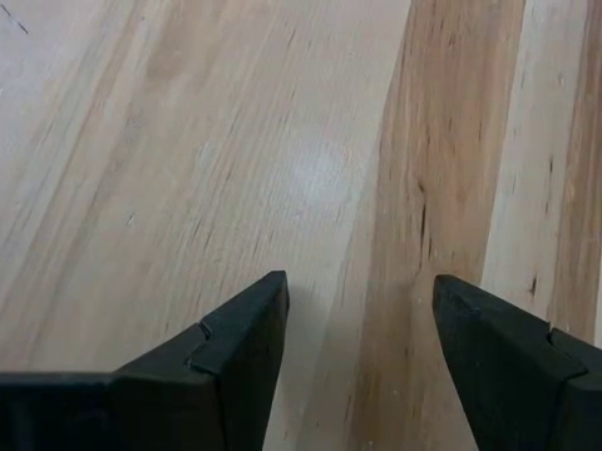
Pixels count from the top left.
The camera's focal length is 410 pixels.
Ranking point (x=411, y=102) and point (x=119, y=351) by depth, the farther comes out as point (x=411, y=102).
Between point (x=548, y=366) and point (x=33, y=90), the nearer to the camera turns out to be point (x=548, y=366).
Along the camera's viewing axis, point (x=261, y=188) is 11.7 cm out.
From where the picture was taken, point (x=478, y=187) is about 13.0 cm away.
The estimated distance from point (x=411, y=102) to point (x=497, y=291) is 6.7 cm.
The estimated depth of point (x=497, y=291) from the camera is 12.3 cm.
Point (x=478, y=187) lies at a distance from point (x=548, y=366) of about 8.2 cm.
